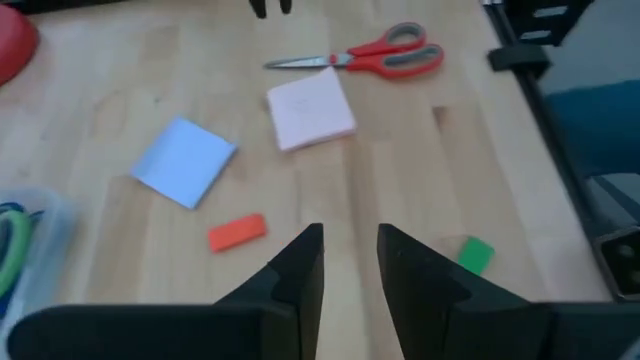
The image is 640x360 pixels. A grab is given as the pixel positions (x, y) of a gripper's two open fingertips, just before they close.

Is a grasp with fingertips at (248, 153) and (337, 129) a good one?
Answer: No

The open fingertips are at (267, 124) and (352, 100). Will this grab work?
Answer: Yes

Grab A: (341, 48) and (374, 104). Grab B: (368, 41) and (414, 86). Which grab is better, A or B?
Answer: B

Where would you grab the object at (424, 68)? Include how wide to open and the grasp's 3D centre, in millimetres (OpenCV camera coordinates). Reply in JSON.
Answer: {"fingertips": [[373, 35], [415, 85]], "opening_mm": 87, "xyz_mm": [78, -135, 352]}

